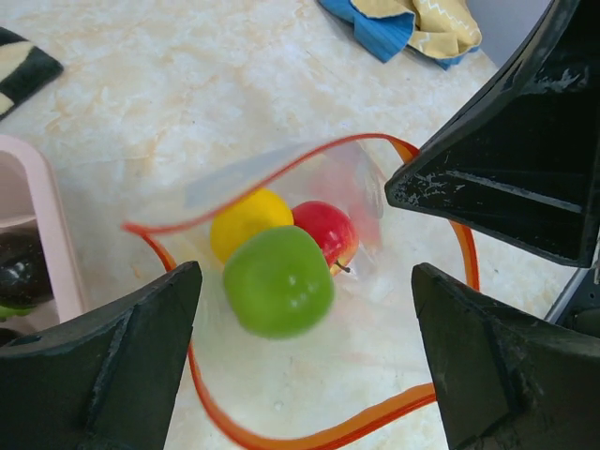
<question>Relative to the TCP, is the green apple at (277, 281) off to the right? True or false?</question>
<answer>false</answer>
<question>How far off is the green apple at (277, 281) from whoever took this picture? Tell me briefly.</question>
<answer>It's 23.1 centimetres away.</answer>
